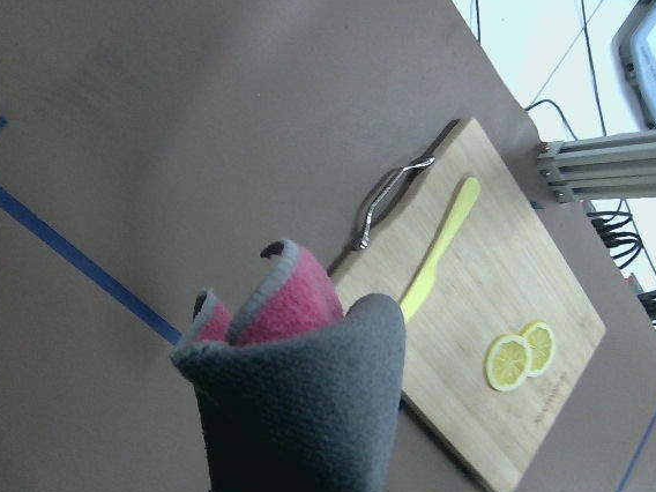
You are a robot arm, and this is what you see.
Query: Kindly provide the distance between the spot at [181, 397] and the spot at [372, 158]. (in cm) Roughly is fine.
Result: Roughly 25 cm.
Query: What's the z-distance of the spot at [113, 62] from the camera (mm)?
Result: Roughly 359 mm.
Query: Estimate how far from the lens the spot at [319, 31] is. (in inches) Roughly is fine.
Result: Roughly 17 in.
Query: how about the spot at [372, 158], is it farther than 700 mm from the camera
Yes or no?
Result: No.
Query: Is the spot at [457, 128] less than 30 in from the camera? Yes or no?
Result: Yes.
